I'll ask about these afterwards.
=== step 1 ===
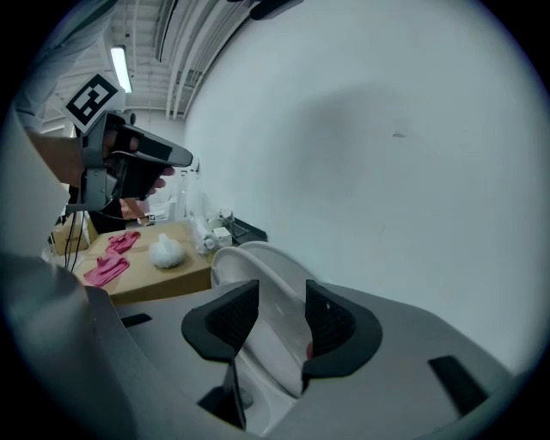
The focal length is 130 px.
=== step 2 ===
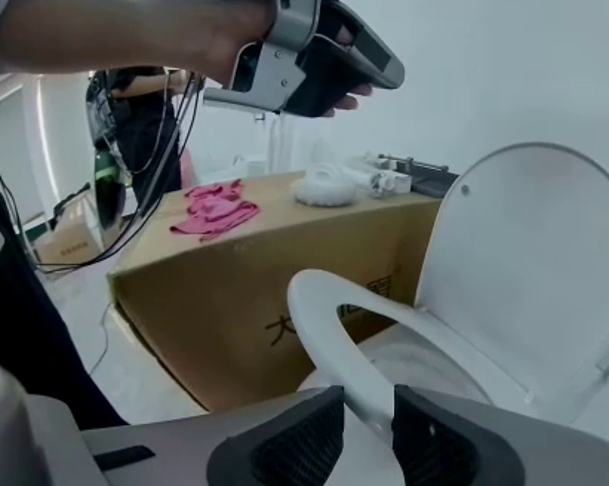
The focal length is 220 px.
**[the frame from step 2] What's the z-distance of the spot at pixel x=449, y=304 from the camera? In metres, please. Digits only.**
0.378

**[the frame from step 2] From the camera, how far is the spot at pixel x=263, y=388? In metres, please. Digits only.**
0.514

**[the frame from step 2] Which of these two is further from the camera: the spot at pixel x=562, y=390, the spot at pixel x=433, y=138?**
spot at pixel x=433, y=138

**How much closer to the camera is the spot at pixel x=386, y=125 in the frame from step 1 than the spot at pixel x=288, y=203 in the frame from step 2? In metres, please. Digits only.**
0.353

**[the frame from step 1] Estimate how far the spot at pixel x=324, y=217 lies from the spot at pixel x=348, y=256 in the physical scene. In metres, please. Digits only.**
0.115

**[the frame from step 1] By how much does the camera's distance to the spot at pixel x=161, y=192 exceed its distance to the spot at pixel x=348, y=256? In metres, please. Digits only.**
1.900

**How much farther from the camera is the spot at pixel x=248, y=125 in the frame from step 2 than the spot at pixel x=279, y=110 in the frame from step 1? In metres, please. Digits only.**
2.172

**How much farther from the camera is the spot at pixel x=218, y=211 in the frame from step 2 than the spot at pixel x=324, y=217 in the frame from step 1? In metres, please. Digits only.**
0.164

